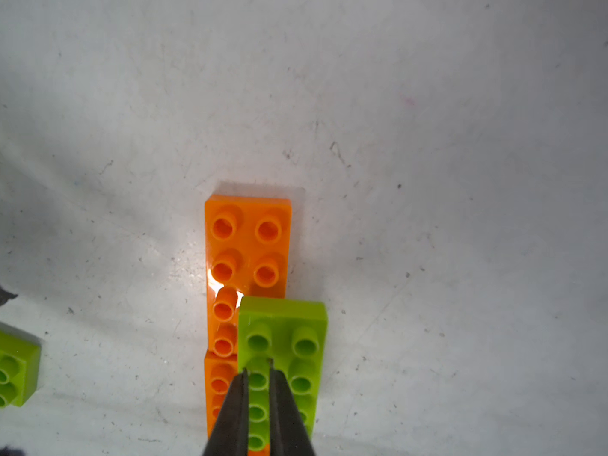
depth gap the spot at (557, 260) vs the orange bar at (245, 244) (mm): 21
nearest pick (the spot at (406, 421), the spot at (277, 160)): spot at (277, 160)
distance camera to the lime-green brick at (301, 324) (mm): 103
the spot at (273, 250) distance from lens (mm): 107
viewer distance to the spot at (1, 66) (mm): 89
distance between the lime-green brick at (301, 324) and the orange bar at (245, 244) (mm): 34
the spot at (277, 160) to the spot at (273, 250) straight line (mm): 32
